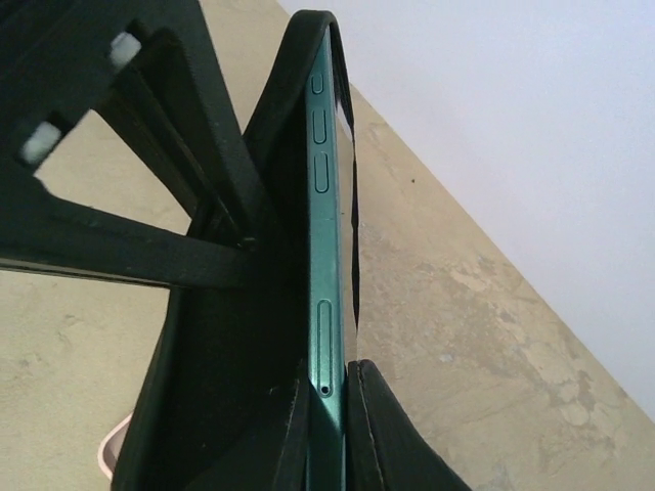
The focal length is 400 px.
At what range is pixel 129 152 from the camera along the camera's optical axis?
1.140 ft

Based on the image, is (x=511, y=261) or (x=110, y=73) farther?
(x=511, y=261)

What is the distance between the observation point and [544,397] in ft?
1.39

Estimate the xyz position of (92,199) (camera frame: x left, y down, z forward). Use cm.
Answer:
(18.5, -3.4, 31.3)

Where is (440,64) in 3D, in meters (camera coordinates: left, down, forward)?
(-0.129, -0.204, 0.456)

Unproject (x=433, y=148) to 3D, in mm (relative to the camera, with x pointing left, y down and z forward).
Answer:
(-135, -120, 510)

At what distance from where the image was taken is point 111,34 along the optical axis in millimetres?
61

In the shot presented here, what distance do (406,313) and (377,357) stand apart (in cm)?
6.1

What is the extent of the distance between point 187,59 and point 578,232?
0.47 m

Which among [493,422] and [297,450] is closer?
[297,450]

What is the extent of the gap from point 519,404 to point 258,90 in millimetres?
439

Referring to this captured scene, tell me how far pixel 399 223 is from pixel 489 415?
0.21m

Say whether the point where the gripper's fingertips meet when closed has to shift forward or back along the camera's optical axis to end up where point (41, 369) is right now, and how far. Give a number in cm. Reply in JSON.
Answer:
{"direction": "forward", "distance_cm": 15.2}

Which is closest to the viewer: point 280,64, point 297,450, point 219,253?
point 297,450

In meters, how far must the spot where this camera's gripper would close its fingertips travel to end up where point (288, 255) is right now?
0.04

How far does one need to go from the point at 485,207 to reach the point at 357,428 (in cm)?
48.0

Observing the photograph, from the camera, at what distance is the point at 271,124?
10.6 centimetres

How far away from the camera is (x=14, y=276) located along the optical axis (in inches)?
10.45

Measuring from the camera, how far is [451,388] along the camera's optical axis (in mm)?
376

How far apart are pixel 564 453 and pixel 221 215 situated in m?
0.45

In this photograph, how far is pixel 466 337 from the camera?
16.33 inches

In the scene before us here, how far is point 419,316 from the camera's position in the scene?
401 millimetres

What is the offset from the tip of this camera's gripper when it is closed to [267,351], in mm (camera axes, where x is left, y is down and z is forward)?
(15, -7, 3)

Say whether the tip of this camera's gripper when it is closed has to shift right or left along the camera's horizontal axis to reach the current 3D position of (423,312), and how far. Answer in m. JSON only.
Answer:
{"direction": "right", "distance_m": 0.096}

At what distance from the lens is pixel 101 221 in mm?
63

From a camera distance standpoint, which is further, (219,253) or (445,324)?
(445,324)

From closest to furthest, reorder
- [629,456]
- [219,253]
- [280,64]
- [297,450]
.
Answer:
[297,450]
[219,253]
[280,64]
[629,456]
